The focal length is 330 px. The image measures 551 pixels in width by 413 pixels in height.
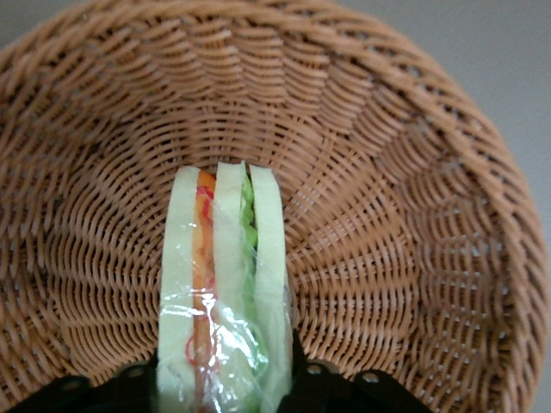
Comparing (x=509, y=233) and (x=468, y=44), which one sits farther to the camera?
(x=468, y=44)

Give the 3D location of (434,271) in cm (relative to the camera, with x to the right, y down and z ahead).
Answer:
(8.4, 3.2, 17.8)

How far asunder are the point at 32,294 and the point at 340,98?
195 millimetres

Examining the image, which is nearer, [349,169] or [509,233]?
[509,233]

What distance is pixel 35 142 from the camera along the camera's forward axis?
6.39 inches

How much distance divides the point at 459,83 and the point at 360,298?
127 mm

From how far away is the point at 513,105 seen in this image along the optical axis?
0.175m

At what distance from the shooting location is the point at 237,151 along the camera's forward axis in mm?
178

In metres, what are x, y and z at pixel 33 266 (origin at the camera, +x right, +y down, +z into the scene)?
(-0.136, 0.031, 0.184)

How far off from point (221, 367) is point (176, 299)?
0.030 metres

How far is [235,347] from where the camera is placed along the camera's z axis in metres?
0.124

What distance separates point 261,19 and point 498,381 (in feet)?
0.630

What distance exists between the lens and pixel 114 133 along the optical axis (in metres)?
0.180

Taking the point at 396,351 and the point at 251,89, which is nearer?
the point at 251,89

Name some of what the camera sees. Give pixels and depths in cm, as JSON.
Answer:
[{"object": "basket", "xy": [413, 259], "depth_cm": 18.5}, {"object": "sandwich", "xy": [222, 293], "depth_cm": 13.0}]

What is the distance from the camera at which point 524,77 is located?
172 mm

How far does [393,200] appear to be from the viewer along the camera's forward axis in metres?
0.179

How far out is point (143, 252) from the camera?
197 mm
